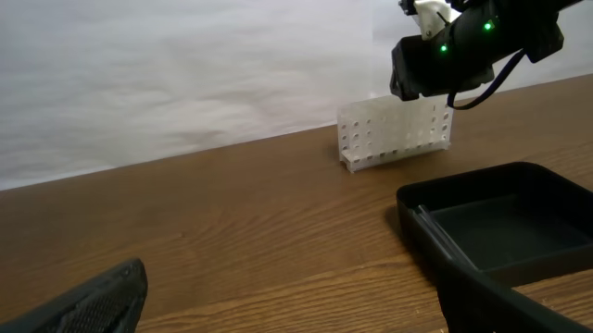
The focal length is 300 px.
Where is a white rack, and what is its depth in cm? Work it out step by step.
Position in the image: (392, 129)
Edge pixels: (338, 141), (452, 112)
Size in the image = sqrt((452 - 338)^2 + (141 - 112)^2) = 118 px
Actual size: about 18.4 cm
Distance from the camera = focal length * actual size / size in the image = 300 * 18.4 / 118 = 46.8 cm
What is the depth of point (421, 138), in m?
0.481
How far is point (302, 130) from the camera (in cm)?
65.2
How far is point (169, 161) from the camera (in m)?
0.610
